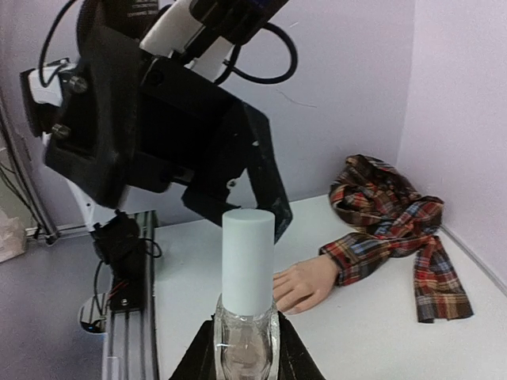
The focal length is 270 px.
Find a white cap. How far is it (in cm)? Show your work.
Position in the image: (249, 229)
Endpoints: (223, 262), (273, 262)
Size in pixels = 273 − 223 = 50 px
Actual size ≈ 1.5 cm
Depth = focal length × actual size / size in pixels = 270 × 1.5 / 50 = 8.1 cm
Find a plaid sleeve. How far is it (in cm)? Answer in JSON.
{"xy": [358, 253], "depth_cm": 49.5}
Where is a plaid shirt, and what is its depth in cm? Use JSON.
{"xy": [397, 221], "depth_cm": 56.2}
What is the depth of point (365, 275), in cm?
49.8
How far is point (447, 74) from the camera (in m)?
0.52
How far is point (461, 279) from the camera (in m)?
0.45
